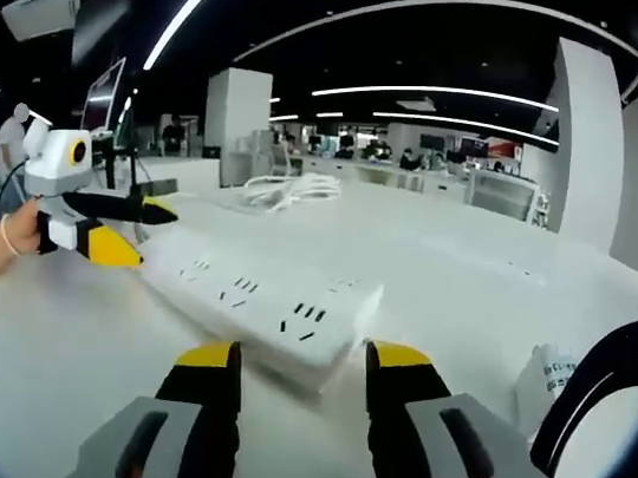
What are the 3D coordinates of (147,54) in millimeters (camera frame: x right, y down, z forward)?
(-2747, -3039, 2481)

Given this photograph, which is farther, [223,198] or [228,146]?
[228,146]

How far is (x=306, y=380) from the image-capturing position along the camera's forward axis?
112 mm

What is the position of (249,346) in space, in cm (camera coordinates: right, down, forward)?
(-3.7, 6.0, 12.5)

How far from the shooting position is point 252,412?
0.095 m

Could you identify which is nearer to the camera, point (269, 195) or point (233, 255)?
point (233, 255)

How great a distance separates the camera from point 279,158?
3.376 m

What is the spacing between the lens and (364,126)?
467.8 cm

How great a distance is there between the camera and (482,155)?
3.830 metres

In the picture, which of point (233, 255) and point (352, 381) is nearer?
point (352, 381)

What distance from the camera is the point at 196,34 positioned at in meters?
2.499

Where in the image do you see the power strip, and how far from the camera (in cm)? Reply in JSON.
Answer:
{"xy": [264, 302], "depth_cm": 14.2}

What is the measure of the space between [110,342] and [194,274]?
82 millimetres

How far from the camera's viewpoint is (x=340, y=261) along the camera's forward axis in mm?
269

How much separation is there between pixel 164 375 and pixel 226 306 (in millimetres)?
58

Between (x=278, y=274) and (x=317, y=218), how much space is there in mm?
262

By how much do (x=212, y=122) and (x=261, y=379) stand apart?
4924 mm

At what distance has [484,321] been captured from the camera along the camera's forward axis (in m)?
0.172

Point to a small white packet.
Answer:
(554, 386)
